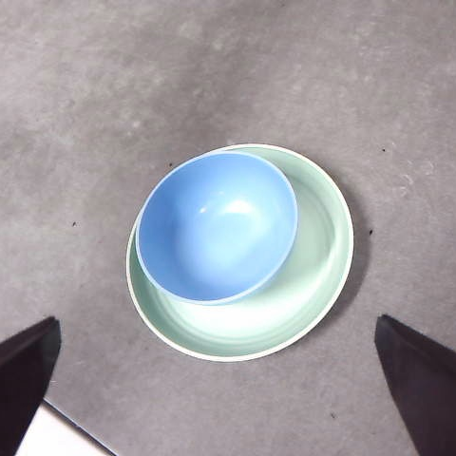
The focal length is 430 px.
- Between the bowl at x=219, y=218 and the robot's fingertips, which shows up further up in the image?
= the bowl at x=219, y=218
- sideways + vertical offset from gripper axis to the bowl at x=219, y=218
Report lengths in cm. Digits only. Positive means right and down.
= 0.2, 6.7
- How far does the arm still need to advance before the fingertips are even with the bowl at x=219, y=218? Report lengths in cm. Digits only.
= 27.4
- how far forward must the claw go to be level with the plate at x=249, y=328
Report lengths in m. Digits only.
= 0.194
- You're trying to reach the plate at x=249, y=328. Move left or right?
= right
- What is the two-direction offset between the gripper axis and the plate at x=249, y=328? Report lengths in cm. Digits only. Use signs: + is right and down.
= 2.6, 13.3
